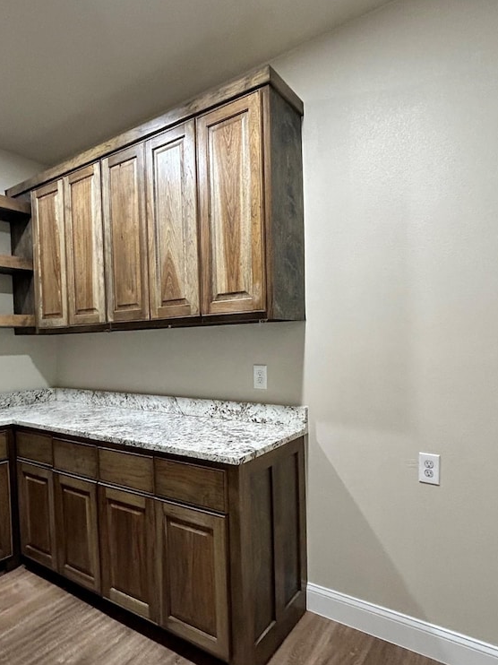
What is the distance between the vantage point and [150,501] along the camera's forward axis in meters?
1.77

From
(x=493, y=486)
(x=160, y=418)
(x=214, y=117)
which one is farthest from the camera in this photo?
(x=160, y=418)

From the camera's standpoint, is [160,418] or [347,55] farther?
[160,418]

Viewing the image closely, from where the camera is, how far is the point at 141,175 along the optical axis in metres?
2.18

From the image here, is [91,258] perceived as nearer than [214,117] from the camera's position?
No

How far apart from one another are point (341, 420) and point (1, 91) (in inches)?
101

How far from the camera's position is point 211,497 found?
158cm

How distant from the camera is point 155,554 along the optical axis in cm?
175

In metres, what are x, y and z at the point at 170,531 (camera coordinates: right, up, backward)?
(-0.33, -0.84, -1.71)

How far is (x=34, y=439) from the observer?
7.57 ft

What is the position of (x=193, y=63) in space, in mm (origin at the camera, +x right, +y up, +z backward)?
(-284, 1361, -2185)

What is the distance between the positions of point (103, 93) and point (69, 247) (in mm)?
893

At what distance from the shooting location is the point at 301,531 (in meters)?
1.97

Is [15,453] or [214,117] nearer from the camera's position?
[214,117]

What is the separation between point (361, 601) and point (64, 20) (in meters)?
2.92

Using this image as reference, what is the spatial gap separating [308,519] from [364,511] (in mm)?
297

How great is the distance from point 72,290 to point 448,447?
2207 mm

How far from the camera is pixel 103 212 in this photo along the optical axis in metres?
2.37

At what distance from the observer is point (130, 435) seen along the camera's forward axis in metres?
1.91

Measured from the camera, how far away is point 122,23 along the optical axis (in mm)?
1920

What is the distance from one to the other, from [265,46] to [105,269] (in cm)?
139

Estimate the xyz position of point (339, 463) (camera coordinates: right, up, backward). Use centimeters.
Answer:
(42, -62, -193)

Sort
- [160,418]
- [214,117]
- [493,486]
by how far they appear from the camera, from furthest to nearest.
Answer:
[160,418]
[214,117]
[493,486]
